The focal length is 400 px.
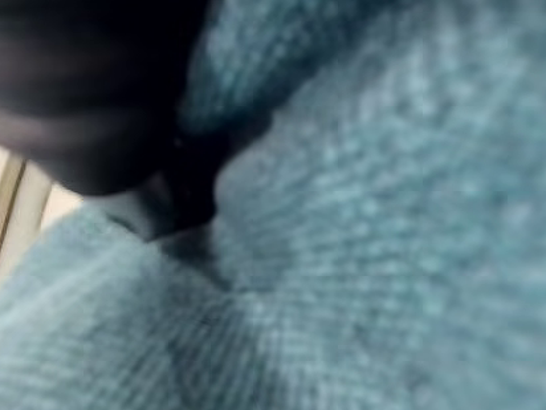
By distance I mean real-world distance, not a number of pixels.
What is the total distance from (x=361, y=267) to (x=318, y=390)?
21 millimetres

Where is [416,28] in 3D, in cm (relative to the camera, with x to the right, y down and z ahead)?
(2.2, -2.7, 6.1)

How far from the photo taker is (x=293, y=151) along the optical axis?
0.067 m

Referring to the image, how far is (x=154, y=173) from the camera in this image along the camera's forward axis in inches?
3.11

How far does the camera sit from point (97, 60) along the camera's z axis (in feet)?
0.192

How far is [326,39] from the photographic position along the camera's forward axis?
70mm

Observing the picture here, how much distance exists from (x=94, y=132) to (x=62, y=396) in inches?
1.70

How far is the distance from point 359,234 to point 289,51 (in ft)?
0.114

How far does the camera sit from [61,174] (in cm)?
7.5

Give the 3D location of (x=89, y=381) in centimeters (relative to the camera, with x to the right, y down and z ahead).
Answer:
(-2.9, 2.7, 6.1)

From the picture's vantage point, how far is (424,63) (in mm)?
60

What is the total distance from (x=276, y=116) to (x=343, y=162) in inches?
0.68

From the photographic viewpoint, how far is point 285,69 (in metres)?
0.072

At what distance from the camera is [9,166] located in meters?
0.590

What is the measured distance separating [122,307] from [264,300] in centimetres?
2.6

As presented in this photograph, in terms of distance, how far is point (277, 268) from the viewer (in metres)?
0.072

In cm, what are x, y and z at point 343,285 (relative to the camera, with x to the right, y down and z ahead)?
(1.1, 1.3, 6.6)
